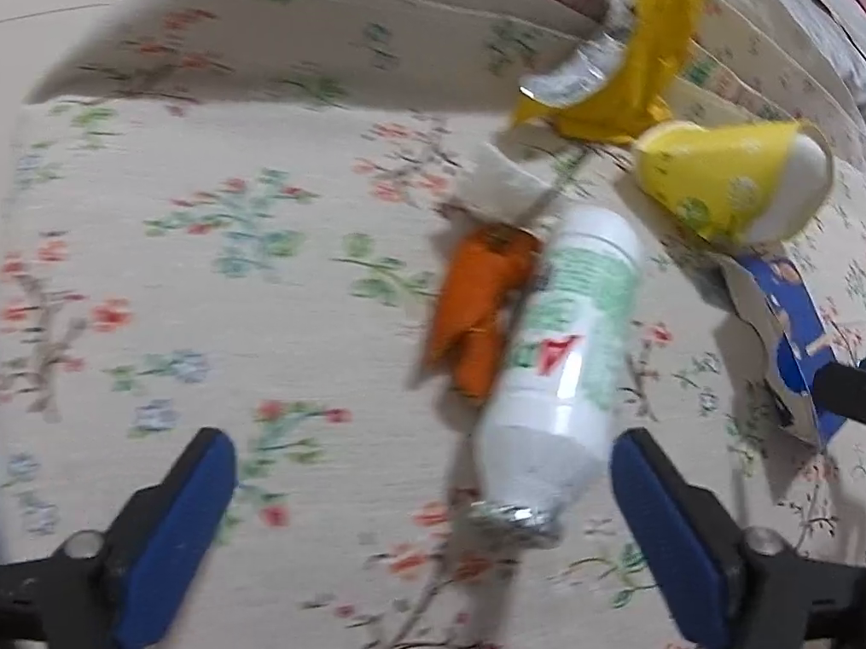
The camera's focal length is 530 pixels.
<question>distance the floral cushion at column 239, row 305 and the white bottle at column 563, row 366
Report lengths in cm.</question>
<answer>~9.7cm</answer>
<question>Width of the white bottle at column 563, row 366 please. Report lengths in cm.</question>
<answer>Probably around 3.3cm.</answer>
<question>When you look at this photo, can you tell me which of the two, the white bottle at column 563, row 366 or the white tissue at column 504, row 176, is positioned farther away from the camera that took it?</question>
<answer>The white tissue, it's more distant.</answer>
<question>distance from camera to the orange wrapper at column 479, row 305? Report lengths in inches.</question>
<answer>It's 6.4in away.</answer>
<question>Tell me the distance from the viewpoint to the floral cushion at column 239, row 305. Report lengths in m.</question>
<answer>About 0.155m from the camera.</answer>
